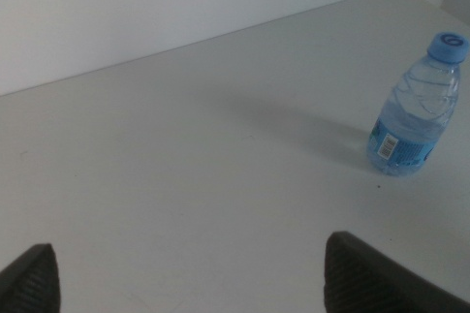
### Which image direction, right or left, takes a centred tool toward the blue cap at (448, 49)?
right

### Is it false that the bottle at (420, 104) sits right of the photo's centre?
no

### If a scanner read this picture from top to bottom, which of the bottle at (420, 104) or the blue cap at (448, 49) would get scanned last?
the bottle

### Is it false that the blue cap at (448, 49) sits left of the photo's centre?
yes

